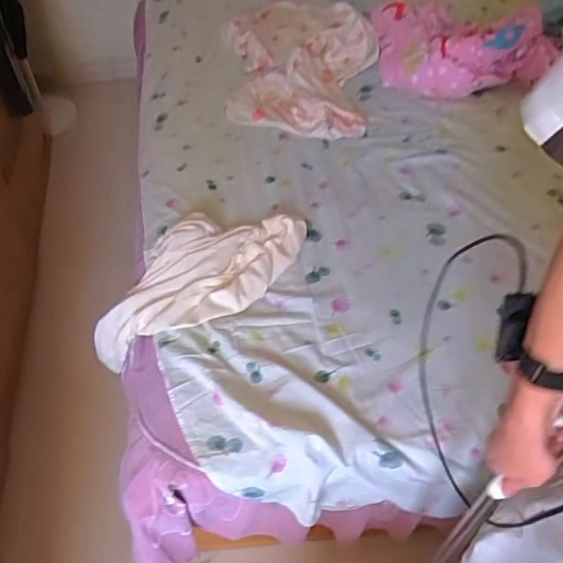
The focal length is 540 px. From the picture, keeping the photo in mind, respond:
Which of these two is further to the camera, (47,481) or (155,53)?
(155,53)

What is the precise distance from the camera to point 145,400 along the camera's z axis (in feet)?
3.149

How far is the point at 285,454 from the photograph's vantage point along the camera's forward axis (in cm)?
87.0

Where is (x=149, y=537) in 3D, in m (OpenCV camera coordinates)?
(-0.230, 0.443, 0.852)

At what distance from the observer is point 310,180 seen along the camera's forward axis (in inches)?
53.31

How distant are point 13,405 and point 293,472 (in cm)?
89.8

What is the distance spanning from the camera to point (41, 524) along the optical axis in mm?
1337

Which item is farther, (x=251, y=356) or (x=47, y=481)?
(x=47, y=481)

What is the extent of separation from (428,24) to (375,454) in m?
1.227

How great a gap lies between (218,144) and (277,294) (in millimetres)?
529

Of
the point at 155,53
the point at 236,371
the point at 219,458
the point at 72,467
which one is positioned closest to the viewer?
the point at 219,458

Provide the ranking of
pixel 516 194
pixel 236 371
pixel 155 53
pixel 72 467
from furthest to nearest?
pixel 155 53 > pixel 72 467 > pixel 516 194 > pixel 236 371

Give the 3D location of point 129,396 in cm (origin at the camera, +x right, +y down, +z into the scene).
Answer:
(-29.2, 22.3, 98.9)

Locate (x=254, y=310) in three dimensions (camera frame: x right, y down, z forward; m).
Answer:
(-0.057, 0.065, 1.081)

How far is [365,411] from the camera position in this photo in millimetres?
931

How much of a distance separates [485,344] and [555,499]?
483 mm

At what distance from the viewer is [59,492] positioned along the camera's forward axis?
55.30 inches

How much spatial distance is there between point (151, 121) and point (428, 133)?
0.719 metres

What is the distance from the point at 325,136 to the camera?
144.3 centimetres

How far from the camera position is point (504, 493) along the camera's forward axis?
608 millimetres

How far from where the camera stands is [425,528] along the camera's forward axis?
44.28 inches

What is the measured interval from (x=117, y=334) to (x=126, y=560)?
2.591ft
